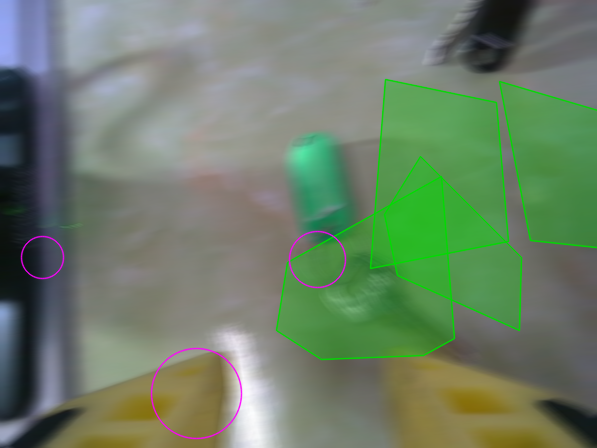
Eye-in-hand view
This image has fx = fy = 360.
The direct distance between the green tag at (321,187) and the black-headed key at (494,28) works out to 93 mm.
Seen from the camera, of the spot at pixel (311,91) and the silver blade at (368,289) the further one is the spot at pixel (311,91).
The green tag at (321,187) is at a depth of 145 mm.
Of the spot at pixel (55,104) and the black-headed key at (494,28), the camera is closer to the black-headed key at (494,28).
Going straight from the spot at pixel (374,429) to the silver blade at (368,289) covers 47 mm.
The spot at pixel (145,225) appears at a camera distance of 170 mm.
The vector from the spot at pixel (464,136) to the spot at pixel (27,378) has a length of 211 mm.
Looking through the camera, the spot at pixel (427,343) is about 126 mm away.
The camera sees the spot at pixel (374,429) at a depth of 122 mm.
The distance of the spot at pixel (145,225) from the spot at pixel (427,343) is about 131 mm.
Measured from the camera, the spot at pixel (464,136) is 145 mm away.
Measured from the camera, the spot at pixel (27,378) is 157 mm away.
